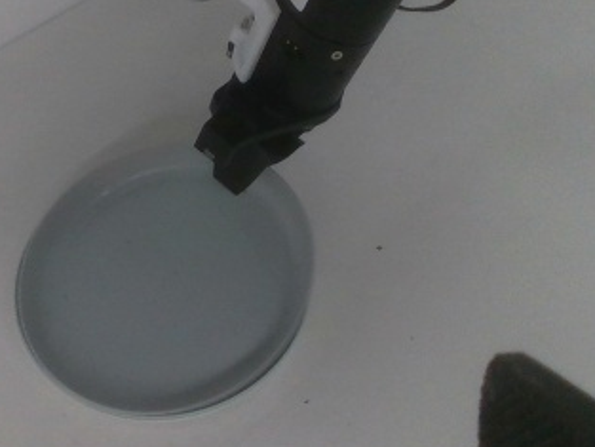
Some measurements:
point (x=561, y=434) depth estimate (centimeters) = 10.0
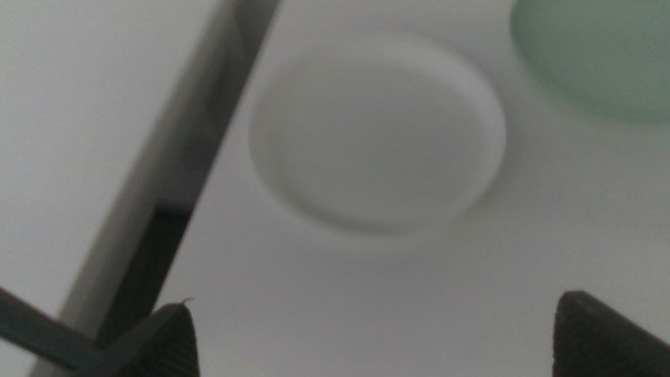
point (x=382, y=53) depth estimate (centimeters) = 48.3
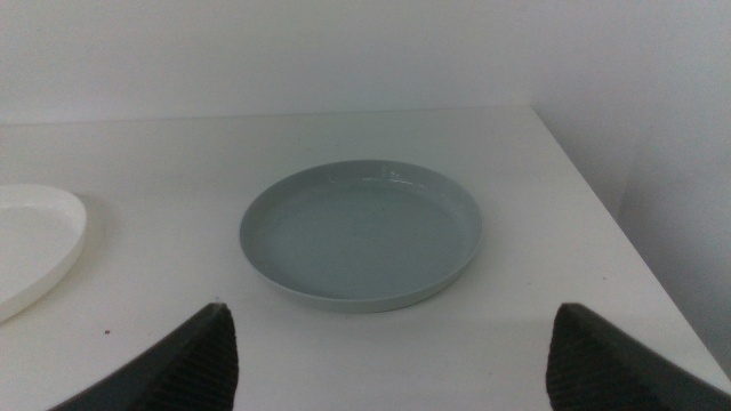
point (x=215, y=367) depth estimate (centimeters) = 10.3
